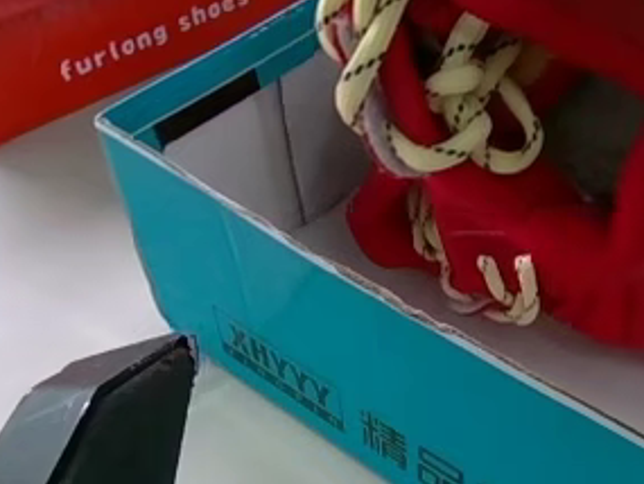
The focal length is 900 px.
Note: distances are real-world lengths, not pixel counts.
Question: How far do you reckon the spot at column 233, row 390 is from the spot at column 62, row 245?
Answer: 4.8 inches.

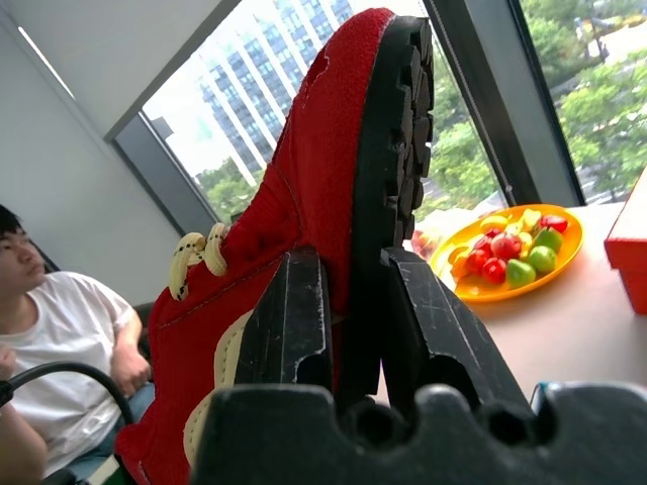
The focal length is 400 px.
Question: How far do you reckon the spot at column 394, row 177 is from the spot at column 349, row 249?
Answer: 0.7 inches.

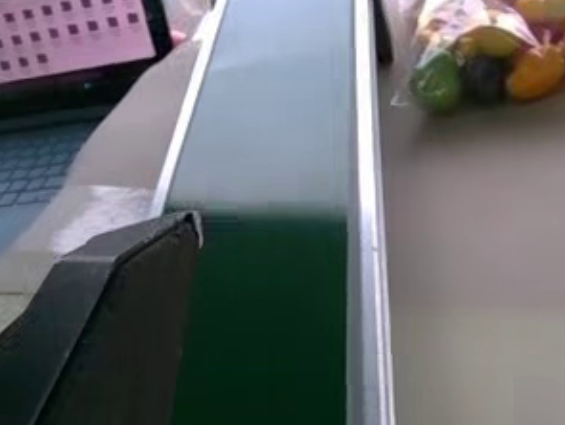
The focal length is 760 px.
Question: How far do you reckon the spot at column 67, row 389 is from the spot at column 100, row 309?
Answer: 0.4 inches.

